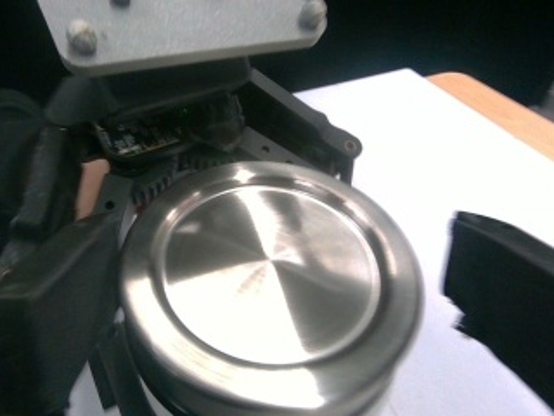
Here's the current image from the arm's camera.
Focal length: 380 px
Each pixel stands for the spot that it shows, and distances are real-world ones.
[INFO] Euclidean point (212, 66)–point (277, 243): 5 cm.
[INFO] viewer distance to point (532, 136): 52 cm.
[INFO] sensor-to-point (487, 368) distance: 27 cm.
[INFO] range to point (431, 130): 47 cm.
